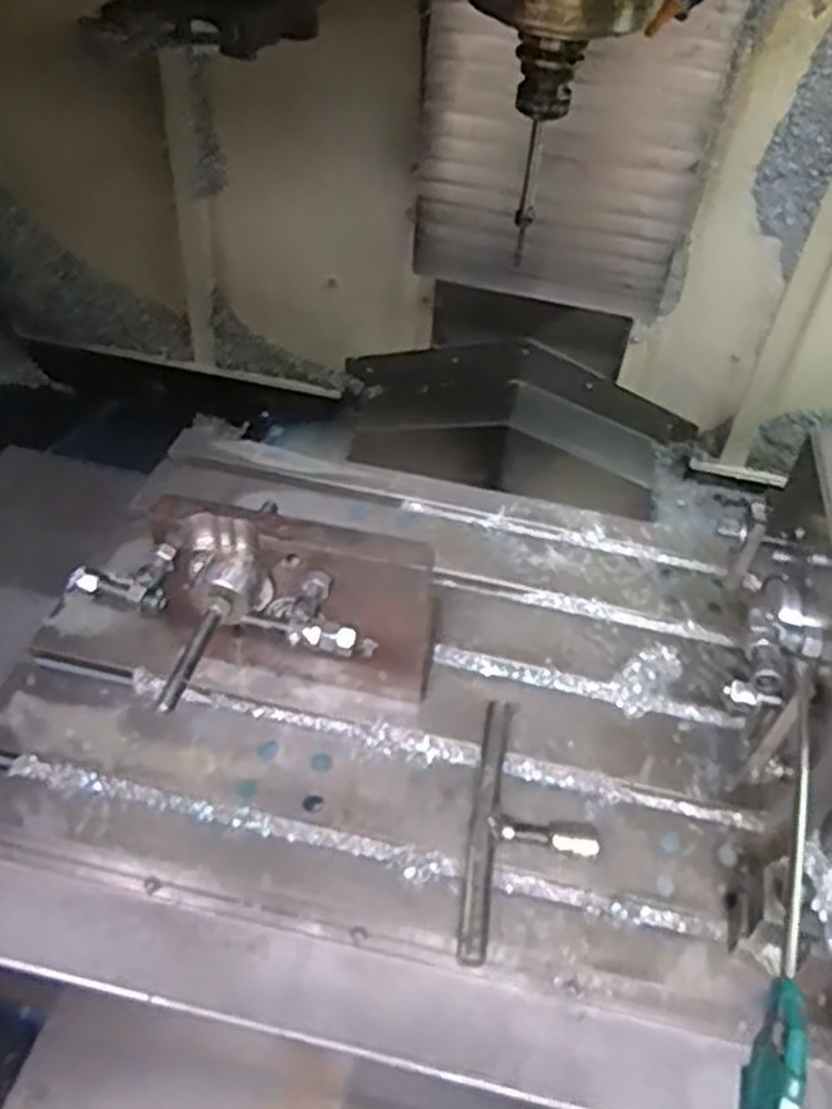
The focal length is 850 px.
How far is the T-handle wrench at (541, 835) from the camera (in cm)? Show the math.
Edge pixels: (506, 703), (478, 967)
Actual span across the line of sight: about 23.9 cm
Span in pixels = sqrt((506 - 478)^2 + (967 - 703)^2) = 265 px
Distance = focal length * actual span / span in pixels = 850 * 23.9 / 265 = 76.7 cm
